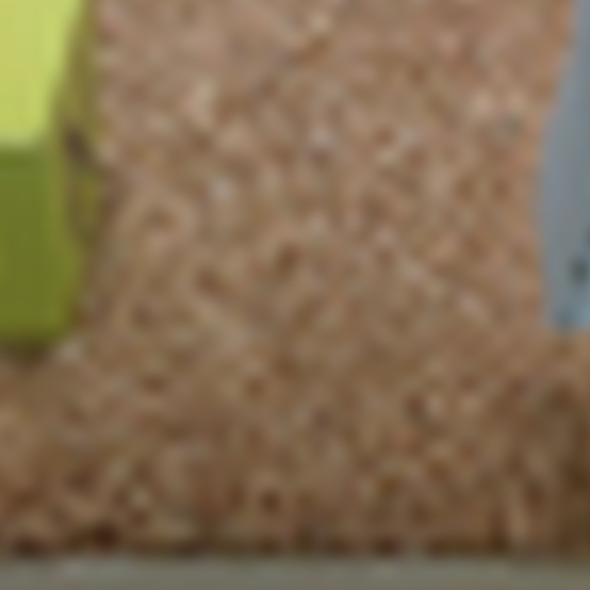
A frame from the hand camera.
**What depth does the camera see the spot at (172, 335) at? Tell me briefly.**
From the viewpoint of this photo, the spot at (172, 335) is 214 millimeters away.

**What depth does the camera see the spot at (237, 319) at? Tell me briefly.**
From the viewpoint of this photo, the spot at (237, 319) is 216 millimeters away.

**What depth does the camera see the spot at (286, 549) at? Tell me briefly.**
From the viewpoint of this photo, the spot at (286, 549) is 195 millimeters away.

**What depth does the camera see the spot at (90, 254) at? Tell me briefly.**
From the viewpoint of this photo, the spot at (90, 254) is 221 millimeters away.

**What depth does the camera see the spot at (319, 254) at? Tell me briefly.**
From the viewpoint of this photo, the spot at (319, 254) is 223 millimeters away.

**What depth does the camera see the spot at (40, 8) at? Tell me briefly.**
From the viewpoint of this photo, the spot at (40, 8) is 193 millimeters away.

